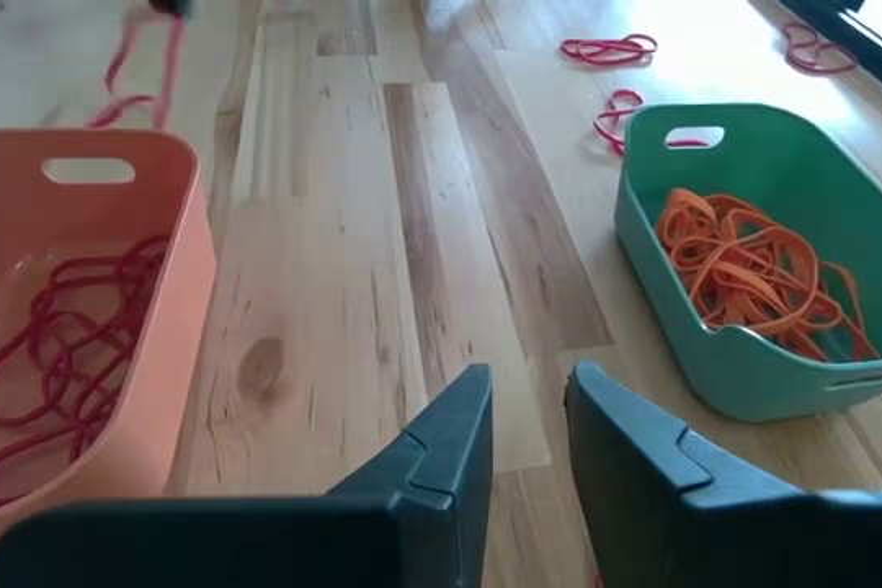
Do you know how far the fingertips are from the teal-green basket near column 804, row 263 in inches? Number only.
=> 7.6
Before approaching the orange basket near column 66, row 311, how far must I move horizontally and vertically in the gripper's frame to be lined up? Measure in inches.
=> 7.3 to the left, 1.1 down
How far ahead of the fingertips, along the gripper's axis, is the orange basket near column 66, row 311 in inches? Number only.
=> 4.2
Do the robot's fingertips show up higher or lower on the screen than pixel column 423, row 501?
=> higher
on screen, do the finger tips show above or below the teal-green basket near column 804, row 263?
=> below
